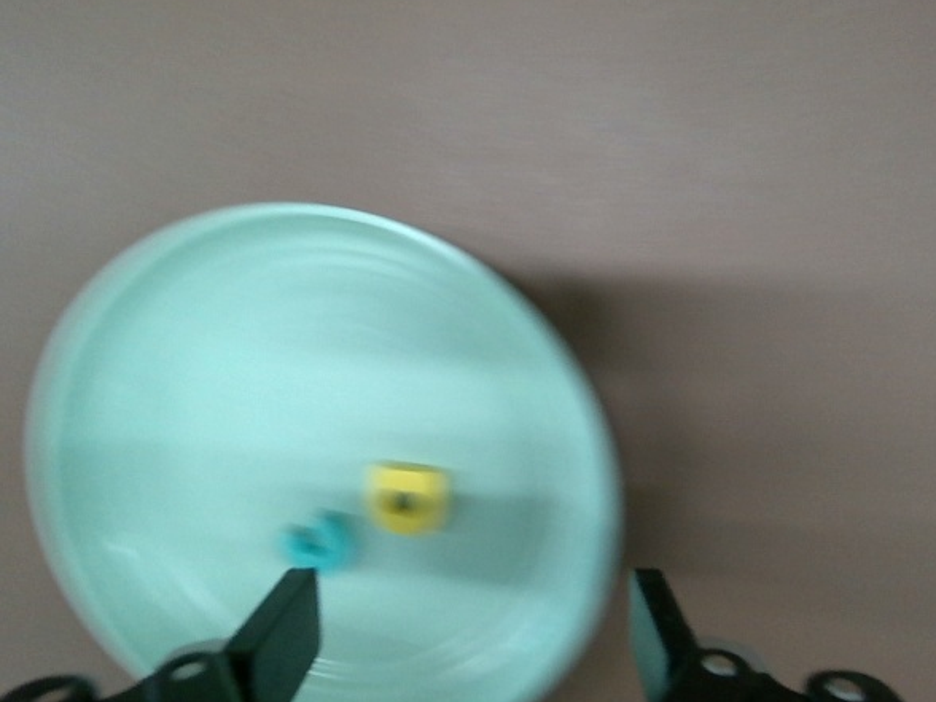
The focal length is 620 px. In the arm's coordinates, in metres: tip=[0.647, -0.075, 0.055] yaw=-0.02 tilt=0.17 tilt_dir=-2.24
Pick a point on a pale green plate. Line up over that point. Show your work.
Pale green plate: at (193, 351)
Going straight down, the gripper lands at: (501, 495)
Gap right in the image ≈ -0.109 m
Gap up in the image ≈ 0.053 m
Image right, in the arm's axes = (cos(yaw), sin(yaw)) = (cos(-0.02), sin(-0.02)) = (1.000, -0.020)
Image up, in the arm's axes = (-sin(yaw), cos(yaw)) = (0.020, 1.000)
Move = gap right × image right + gap up × image up = -0.109 × (1.000, -0.020) + 0.053 × (0.020, 1.000) = (-0.108, 0.055) m
New position = tip + move = (0.647, -0.075) + (-0.108, 0.055) = (0.539, -0.020) m
Distance to move = √((-0.108)² + 0.055²) = 0.121 m
Lined up before the move (within 0.02 m)? 0.121 ≥ 0.02, so no
